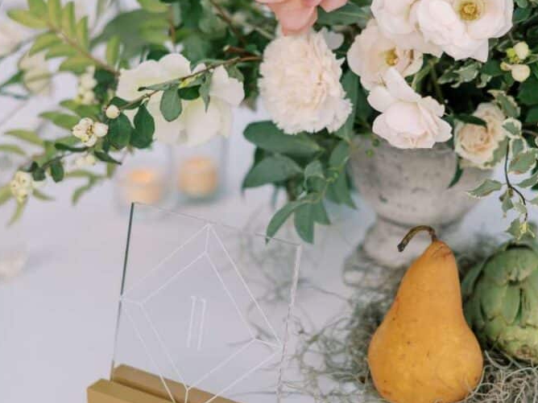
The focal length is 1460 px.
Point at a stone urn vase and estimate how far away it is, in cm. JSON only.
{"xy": [404, 203], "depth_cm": 102.0}
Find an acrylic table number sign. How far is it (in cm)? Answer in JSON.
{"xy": [201, 343], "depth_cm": 90.9}
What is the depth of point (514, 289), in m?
0.923
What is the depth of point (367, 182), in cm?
102.6
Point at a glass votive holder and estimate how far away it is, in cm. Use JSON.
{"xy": [200, 171], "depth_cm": 118.8}
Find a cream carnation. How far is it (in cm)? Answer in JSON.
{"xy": [304, 84], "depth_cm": 87.2}
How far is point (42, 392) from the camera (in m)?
0.936
